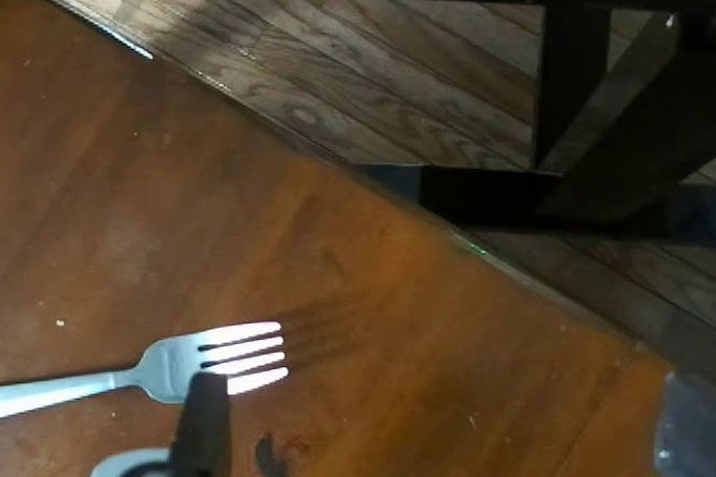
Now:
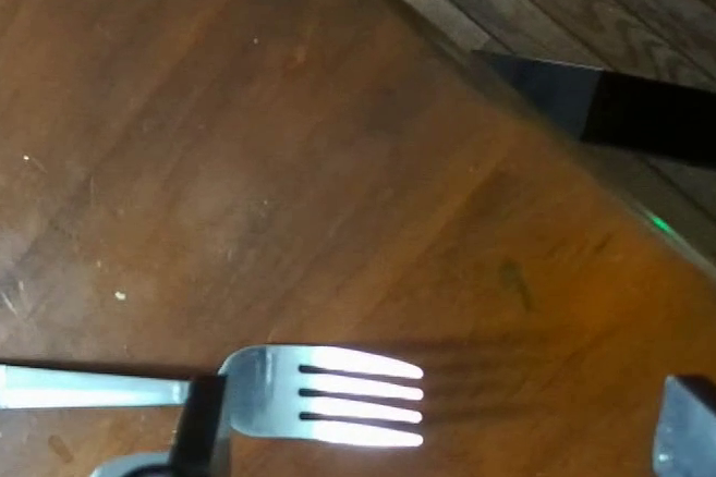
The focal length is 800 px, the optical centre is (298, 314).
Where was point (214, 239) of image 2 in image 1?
[124, 270]
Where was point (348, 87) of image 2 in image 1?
[203, 155]
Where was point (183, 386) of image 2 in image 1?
[116, 376]
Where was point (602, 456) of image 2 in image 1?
[409, 367]
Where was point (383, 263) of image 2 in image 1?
[244, 266]
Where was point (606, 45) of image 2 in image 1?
[425, 148]
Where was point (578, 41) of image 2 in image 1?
[402, 148]
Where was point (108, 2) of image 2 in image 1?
[28, 122]
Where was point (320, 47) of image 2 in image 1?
[181, 132]
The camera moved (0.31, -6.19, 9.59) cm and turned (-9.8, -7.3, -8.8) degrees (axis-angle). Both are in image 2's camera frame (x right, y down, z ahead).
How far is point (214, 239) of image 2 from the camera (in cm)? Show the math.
In image 1: (124, 270)
Lens distortion: small
Without the rotation = (124, 270) rotated by (9.8, 7.3, 8.8) degrees = (244, 114)
Shift in y = 114 - 239 = -125 px
Pixels from centre = 114 - 314 = -200 px
Depth = (focal length * move down - pixels from centre * move ahead) / shift = (800 * (-6.19) - (-200) * 9.59) / (-125) = (-4952 - (-1918)) / (-125) = -3034 / (-125) = 24.3 cm
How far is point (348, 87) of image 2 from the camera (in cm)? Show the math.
In image 1: (203, 155)
Lens distortion: small
Without the rotation = (203, 155) rotated by (9.8, 7.3, 8.8) degrees = (340, 2)
Shift in y = 2 - 87 = -85 px
Pixels from centre = 2 - 314 = -312 px
Depth = (focal length * move down - pixels from centre * move ahead) / shift = (800 * (-6.19) - (-312) * 9.59) / (-85) = (-4952 - (-2992.08)) / (-85) = -1959.92 / (-85) = 23.1 cm
